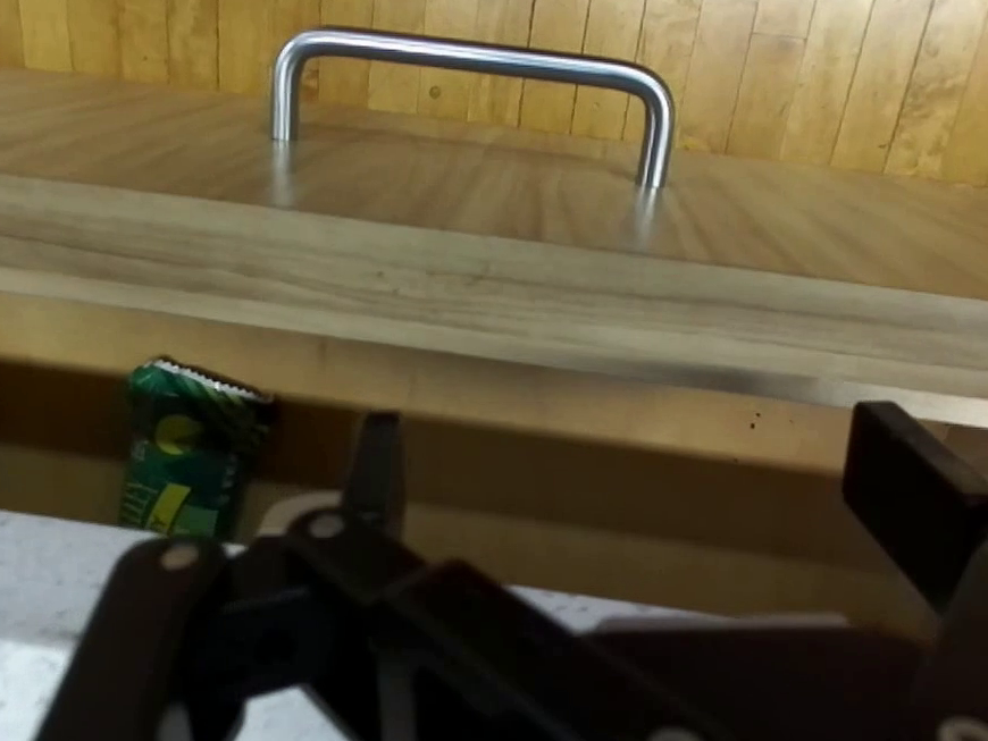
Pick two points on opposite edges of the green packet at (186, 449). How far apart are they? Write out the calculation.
Physical size ≈ 4.1 cm
Opposite edges: (131, 438), (252, 463)
Size in pixels = √((252 − 131)² + (463 − 438)²) = 124 px
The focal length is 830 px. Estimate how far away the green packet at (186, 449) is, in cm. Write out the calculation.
Depth = focal length × physical size / size in pixels = 830 × 4.1 / 124 = 27.4 cm
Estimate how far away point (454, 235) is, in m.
0.155
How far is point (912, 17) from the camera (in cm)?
83.5
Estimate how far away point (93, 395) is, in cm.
29.6
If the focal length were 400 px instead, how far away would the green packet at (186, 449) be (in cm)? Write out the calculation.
Depth = focal length × physical size / size in pixels = 400 × 4.1 / 124 = 13.2 cm
